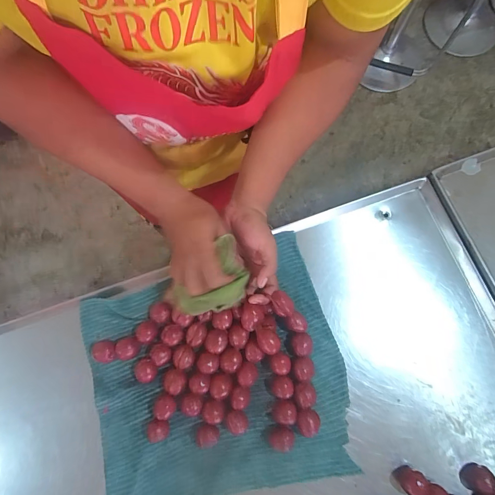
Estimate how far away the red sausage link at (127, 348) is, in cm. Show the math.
Endpoints: (114, 347), (140, 347)
Real span ≈ 4.1 cm
Apparent span = 140 - 114 = 26 px
Focal length ≈ 310 px
Distance = focal length · real span / apparent span = 310 · 4.1 / 26 = 48.9 cm
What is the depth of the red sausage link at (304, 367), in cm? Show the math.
Endpoints: (303, 356), (303, 381)
Real span ≈ 3.9 cm
Apparent span = 381 - 356 = 25 px
Distance = focal length · real span / apparent span = 310 · 3.9 / 25 = 48.4 cm
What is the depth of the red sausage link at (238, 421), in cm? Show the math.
Endpoints: (236, 410), (236, 435)
Real span ≈ 3.8 cm
Apparent span = 435 - 410 = 25 px
Distance = focal length · real span / apparent span = 310 · 3.8 / 25 = 47.1 cm
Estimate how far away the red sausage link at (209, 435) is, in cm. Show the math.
Endpoints: (204, 423), (204, 447)
Real span ≈ 3.7 cm
Apparent span = 447 - 423 = 24 px
Distance = focal length · real span / apparent span = 310 · 3.7 / 24 = 47.8 cm
